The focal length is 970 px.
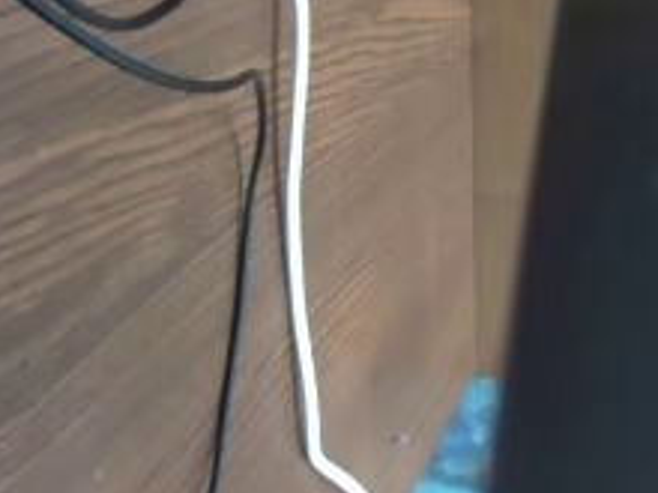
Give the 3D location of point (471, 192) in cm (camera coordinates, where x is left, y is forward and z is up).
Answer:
(-14.6, 99.1, 5.5)

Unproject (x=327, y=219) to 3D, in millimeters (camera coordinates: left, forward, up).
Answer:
(-2, 645, 18)

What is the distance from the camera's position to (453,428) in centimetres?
104.1

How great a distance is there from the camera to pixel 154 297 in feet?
1.538

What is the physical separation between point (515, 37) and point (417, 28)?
0.610 ft

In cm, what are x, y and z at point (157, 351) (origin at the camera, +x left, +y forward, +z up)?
(7.4, 47.6, -4.7)

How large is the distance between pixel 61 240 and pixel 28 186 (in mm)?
29

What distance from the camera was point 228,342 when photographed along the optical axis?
539mm

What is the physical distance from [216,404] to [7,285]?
17.3cm

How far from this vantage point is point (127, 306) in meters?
0.450

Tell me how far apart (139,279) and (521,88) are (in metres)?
0.585

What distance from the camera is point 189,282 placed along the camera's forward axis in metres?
0.498

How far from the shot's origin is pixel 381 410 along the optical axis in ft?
2.560

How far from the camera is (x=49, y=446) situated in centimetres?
41.1

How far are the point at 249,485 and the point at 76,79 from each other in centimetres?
26.8

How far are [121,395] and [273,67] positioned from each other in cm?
20.3

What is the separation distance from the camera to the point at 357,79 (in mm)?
674

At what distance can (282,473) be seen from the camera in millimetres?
614
